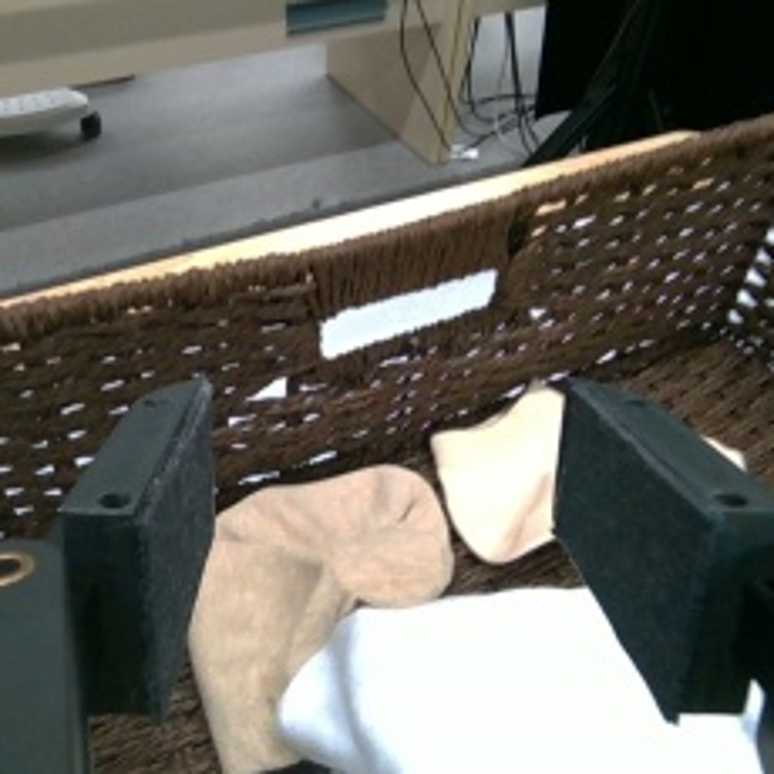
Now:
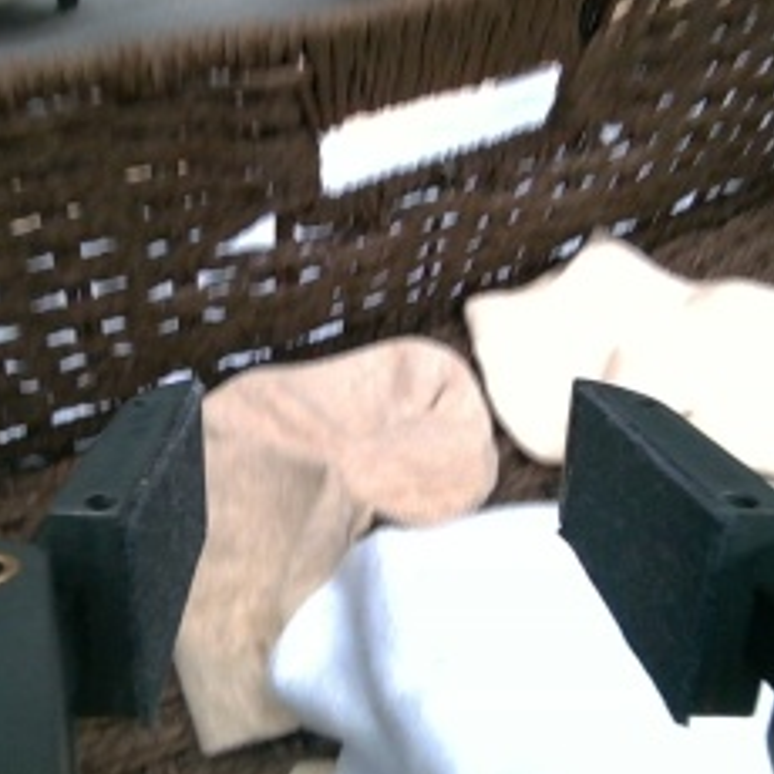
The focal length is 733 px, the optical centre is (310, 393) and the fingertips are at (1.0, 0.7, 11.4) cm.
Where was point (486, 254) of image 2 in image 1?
[447, 399]
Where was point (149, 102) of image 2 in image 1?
[205, 306]
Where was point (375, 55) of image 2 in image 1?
[360, 272]
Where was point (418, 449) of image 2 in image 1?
[392, 551]
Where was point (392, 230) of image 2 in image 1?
[373, 385]
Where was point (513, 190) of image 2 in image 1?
[464, 355]
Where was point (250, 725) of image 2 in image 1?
[262, 759]
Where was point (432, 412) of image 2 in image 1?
[403, 522]
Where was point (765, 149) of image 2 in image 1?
[667, 317]
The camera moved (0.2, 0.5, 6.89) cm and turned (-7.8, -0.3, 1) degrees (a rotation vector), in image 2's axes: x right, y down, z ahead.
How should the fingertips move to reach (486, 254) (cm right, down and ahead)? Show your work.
Same point in image 1: (447, 399)
Lens distortion: small
Corrected for the turn = (447, 399) rotated by (7.8, 0.3, -1) degrees = (451, 296)
Parallax in y = 296 - 254 = 42 px
Pixels from centre = 296 - 393 = -97 px
Depth = (focal length * move down - pixels from centre * move ahead) / parallax = (733 * 0.5 - (-97) * 6.89) / 42 = (366.5 - (-668.33)) / 42 = 1034.83 / 42 = 24.6 cm
Right of the camera = (x - centre x) * depth / focal length = (486 - 310) * 24.6 / 733 = 5.9 cm
Down from the camera = (y - centre y) * depth / focal length = (254 - 393) * 24.6 / 733 = -4.7 cm
From the fingertips = (right, down, depth) - fingertips = (5.9, -4.7, 24.6) - (1.0, 0.7, 11.4) = (4.9, -5.4, 13.2) cm
Between the fingers? no
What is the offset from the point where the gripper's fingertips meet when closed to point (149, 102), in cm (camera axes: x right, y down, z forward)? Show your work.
Same point in image 1: (205, 306)
Lens distortion: small
Corrected for the turn = (205, 306) rotated by (7.8, 0.3, -1) degrees = (204, 204)
Parallax in y = 204 - 102 = 102 px
Pixels from centre = 204 - 393 = -189 px
Depth = (focal length * move down - pixels from centre * move ahead) / parallax = (733 * 0.5 - (-189) * 6.89) / 102 = (366.5 - (-1302.21)) / 102 = 1668.71 / 102 = 16.4 cm
Right of the camera = (x - centre x) * depth / focal length = (149 - 310) * 16.4 / 733 = -3.6 cm
Down from the camera = (y - centre y) * depth / focal length = (102 - 393) * 16.4 / 733 = -6.5 cm
From the fingertips = (right, down, depth) - fingertips = (-3.6, -6.5, 16.4) - (1.0, 0.7, 11.4) = (-4.6, -7.2, 5.0) cm
Between the fingers? no
